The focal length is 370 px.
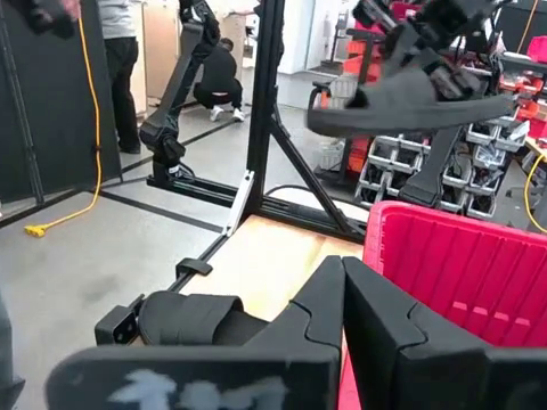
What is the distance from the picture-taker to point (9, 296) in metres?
1.600

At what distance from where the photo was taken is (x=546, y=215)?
7.371ft

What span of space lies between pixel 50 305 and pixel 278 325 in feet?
5.911

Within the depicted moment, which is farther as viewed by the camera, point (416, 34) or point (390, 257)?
point (390, 257)

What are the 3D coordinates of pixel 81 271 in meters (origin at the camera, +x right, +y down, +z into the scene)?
(-0.879, 0.307, 1.766)

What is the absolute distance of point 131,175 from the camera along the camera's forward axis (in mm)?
2697

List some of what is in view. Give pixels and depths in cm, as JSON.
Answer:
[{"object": "table", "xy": [263, 264], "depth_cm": 70.0}]

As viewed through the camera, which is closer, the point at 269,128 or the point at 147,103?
the point at 269,128

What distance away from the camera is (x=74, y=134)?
2.310 m

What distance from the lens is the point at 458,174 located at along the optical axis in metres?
2.165

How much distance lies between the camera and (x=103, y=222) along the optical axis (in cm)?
214.2

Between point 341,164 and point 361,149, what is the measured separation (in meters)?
0.208

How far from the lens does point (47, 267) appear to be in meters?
1.778

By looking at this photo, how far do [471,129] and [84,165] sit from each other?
2351 millimetres

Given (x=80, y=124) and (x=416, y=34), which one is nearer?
(x=416, y=34)

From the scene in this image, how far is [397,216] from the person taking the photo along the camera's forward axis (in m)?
0.522

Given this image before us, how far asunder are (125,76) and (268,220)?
88.20 inches

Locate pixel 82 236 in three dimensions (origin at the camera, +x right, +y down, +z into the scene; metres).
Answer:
(-0.992, 0.164, 2.006)
